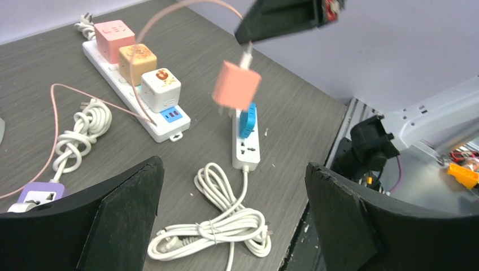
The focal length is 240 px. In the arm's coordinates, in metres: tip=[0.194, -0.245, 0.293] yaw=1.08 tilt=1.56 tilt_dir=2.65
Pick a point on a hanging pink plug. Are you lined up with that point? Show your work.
Hanging pink plug: at (236, 84)
Where the gripper would land if lowered straight down: (184, 266)
Error right in the image ~ 0.011 m
Error up in the image ~ 0.126 m
Image right, in the arm's axes = (cos(yaw), sin(yaw)) = (cos(1.08), sin(1.08)) = (0.471, 0.882)
Image up, in the arm's axes = (-sin(yaw), cos(yaw)) = (-0.882, 0.471)
Move = error right * image right + error up * image up = 0.011 * (0.471, 0.882) + 0.126 * (-0.882, 0.471) = (-0.106, 0.069) m
New position = tip + move = (0.194, -0.245) + (-0.106, 0.069) = (0.088, -0.176) m
Distance to move = sqrt((-0.106)**2 + 0.069**2) = 0.126 m
Lined up (within 0.02 m)? 0.126 >= 0.02, so no
